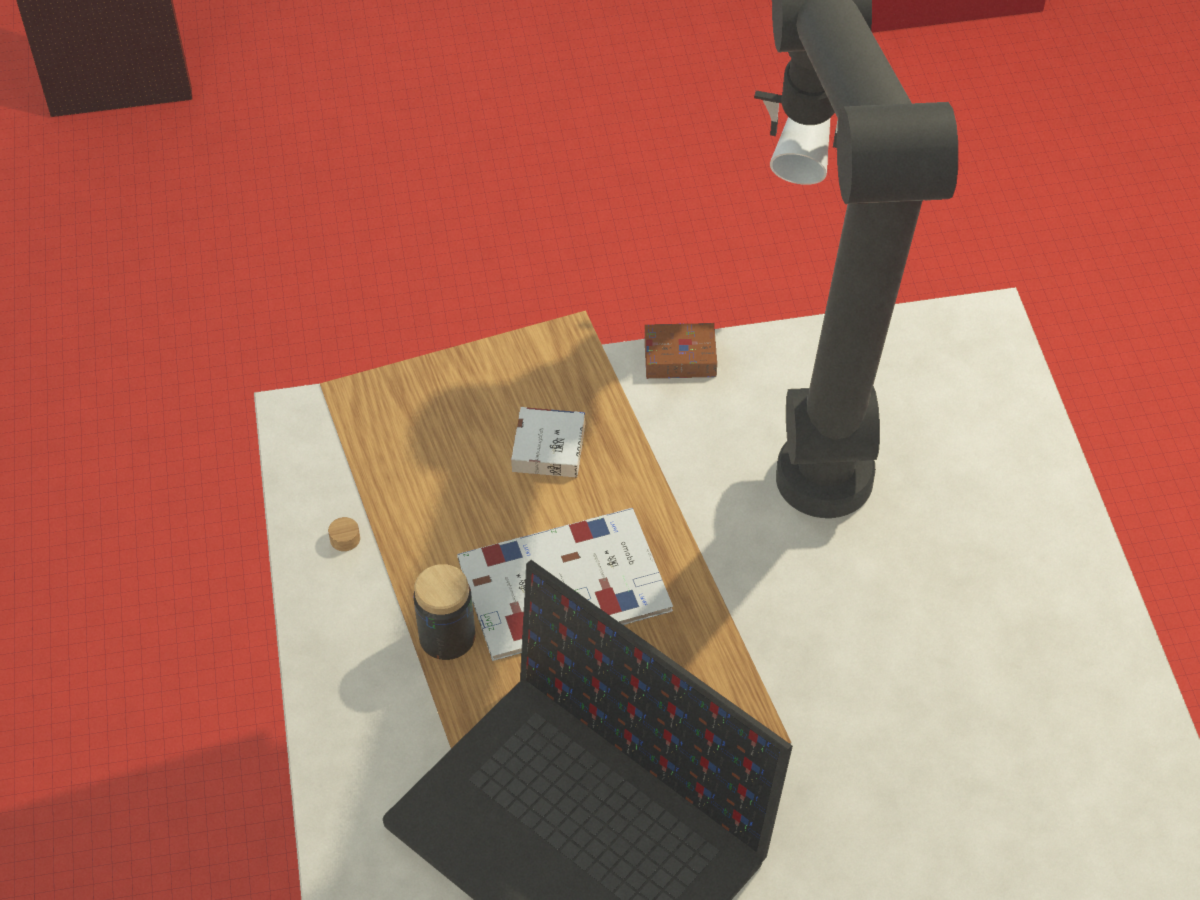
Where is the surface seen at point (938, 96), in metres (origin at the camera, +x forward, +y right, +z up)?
(4.011, 0.669, 0.699)

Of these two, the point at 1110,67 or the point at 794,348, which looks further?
the point at 1110,67

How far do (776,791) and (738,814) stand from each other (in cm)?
9.1

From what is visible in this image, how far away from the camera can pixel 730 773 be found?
82.95 inches

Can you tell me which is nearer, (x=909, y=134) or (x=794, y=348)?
(x=909, y=134)

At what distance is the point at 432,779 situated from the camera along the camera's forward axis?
222.7cm

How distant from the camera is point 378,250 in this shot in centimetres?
376.4

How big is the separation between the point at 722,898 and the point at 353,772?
43.3 cm

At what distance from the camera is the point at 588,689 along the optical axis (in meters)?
2.21

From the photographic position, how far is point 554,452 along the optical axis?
8.152 ft

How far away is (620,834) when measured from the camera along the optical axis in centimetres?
218.5

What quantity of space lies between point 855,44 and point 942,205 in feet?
5.94

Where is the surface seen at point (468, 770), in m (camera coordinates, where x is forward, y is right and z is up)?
(2.233, -0.145, -0.353)

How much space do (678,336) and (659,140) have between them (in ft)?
4.65

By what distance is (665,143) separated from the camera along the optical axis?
393.4cm

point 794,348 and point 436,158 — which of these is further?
point 436,158

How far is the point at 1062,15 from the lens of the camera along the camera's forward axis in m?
4.16
